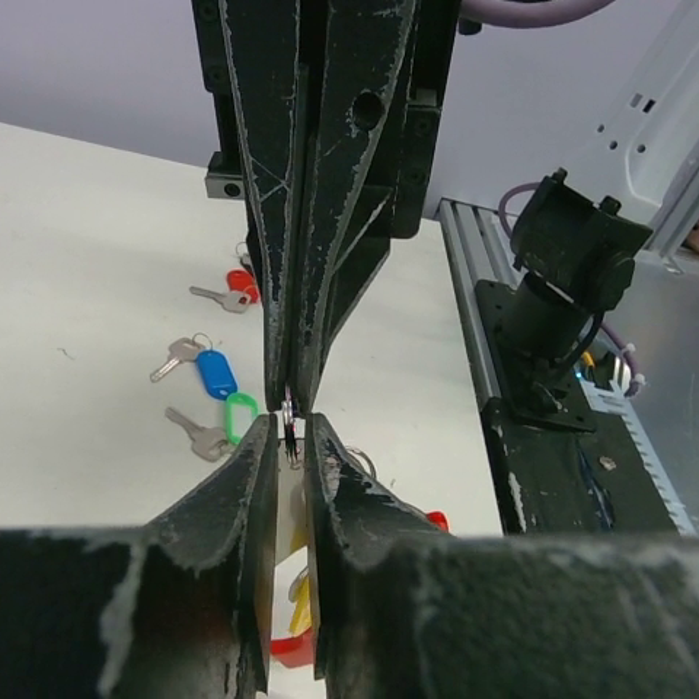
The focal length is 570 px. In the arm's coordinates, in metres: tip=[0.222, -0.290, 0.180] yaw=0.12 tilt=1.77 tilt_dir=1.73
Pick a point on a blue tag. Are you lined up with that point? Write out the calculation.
Blue tag: pixel (217, 374)
Spot straight below the gripper: (236, 685)
Error right in the picture ~ -0.030 m
Error up in the picture ~ 0.200 m
Picture right, in the arm's axes = (cos(yaw), sin(yaw)) = (cos(0.12), sin(0.12)) = (0.993, 0.120)
Picture up, in the arm's axes = (-sin(yaw), cos(yaw)) = (-0.120, 0.993)
Move = error right * picture right + error up * picture up = -0.030 * (0.993, 0.120) + 0.200 * (-0.120, 0.993) = (-0.054, 0.195) m
Goal = tip + move = (0.222, -0.290) + (-0.054, 0.195) = (0.168, -0.095) m
Length of the move = sqrt((-0.054)**2 + 0.195**2) = 0.202 m
Lined up (within 0.02 m)? 0.202 >= 0.02, so no
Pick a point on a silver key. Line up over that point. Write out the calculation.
Silver key: pixel (184, 350)
Spot straight below the gripper: (236, 685)
Error right in the picture ~ -0.057 m
Error up in the picture ~ 0.226 m
Picture right, in the arm's axes = (cos(yaw), sin(yaw)) = (cos(0.12), sin(0.12)) = (0.993, 0.120)
Picture up, in the arm's axes = (-sin(yaw), cos(yaw)) = (-0.120, 0.993)
Move = error right * picture right + error up * picture up = -0.057 * (0.993, 0.120) + 0.226 * (-0.120, 0.993) = (-0.084, 0.218) m
Goal = tip + move = (0.222, -0.290) + (-0.084, 0.218) = (0.138, -0.072) m
Length of the move = sqrt((-0.084)**2 + 0.218**2) = 0.234 m
Lined up before the move (within 0.02 m)? 0.234 >= 0.02, so no
